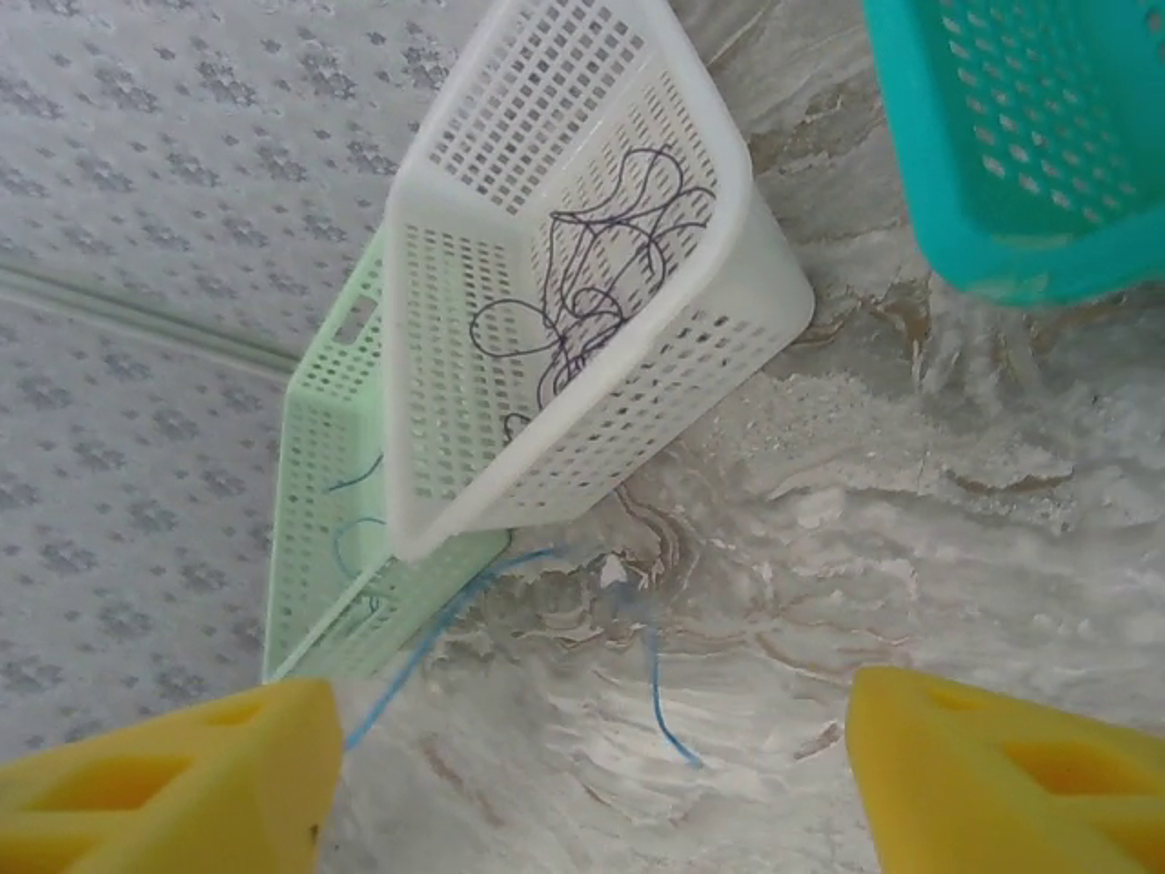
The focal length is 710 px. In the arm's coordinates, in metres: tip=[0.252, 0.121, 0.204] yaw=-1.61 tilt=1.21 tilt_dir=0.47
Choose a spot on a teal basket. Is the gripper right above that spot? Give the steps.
Teal basket: pixel (1025, 104)
Going straight down, the gripper lands at: (1142, 763)
Offset right in the picture ≈ 0.052 m, ignoring height (the point only appears left of the landing spot because of the viewpoint)
Offset up in the picture ≈ 0.167 m
Picture right, in the arm's axes = (cos(yaw), sin(yaw)) = (cos(-1.61), sin(-1.61)) = (-0.039, -0.999)
Picture up, in the arm's axes = (-sin(yaw), cos(yaw)) = (0.999, -0.039)
Move = offset right · picture right + offset up · picture up = 0.052 · (-0.039, -0.999) + 0.167 · (0.999, -0.039) = (0.165, -0.058) m
Target = tip + move = (0.252, 0.121) + (0.165, -0.058) = (0.417, 0.063) m
Length of the move = √(0.165² + (-0.058)²) = 0.175 m
Lined up (within 0.02 m)? 0.175 ≥ 0.02, so no
